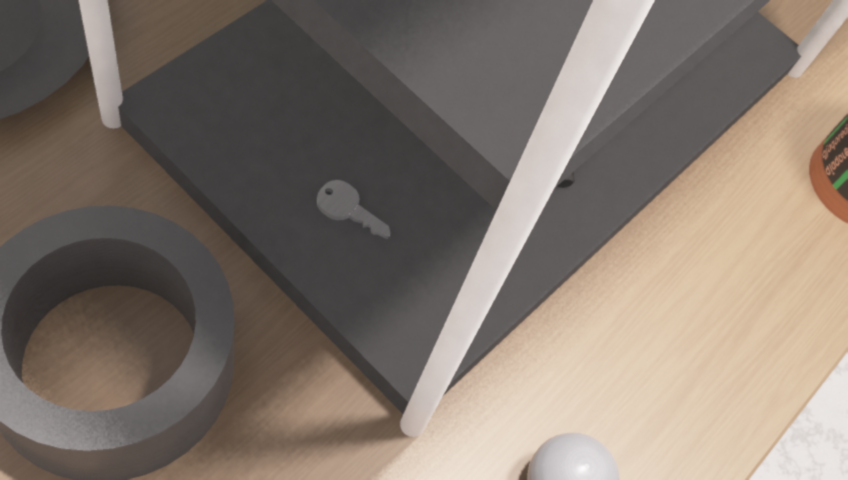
* **the spot at pixel (27,220) distance from viewpoint:** 494 mm
* **the key at (348,207) distance to camera:** 501 mm
* **the spot at pixel (276,79) distance from the key at (348,207):** 83 mm
* **nearer to lens (the spot at pixel (276,79) / the spot at pixel (647,37)):** The spot at pixel (647,37)
* **the spot at pixel (434,139) range from camera:** 313 mm
* **the spot at pixel (444,255) camera depth:** 502 mm
* **the spot at pixel (143,139) camera range:** 513 mm
* **the spot at pixel (633,3) depth:** 214 mm
